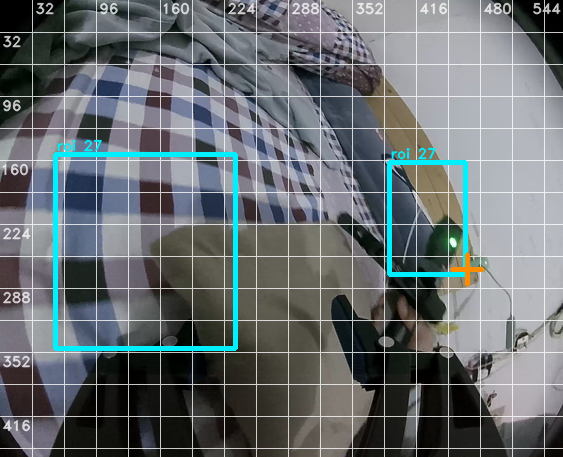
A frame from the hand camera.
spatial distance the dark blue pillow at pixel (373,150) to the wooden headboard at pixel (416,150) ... 36.3 cm
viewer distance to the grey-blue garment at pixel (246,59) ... 22.3 cm
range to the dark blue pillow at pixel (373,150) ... 66.2 cm
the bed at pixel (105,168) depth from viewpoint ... 9.3 cm
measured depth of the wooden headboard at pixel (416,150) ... 80.1 cm
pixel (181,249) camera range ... 10.4 cm
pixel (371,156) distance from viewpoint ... 65.5 cm
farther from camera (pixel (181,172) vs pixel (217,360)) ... pixel (181,172)
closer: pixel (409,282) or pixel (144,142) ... pixel (144,142)
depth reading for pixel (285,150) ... 32.6 cm
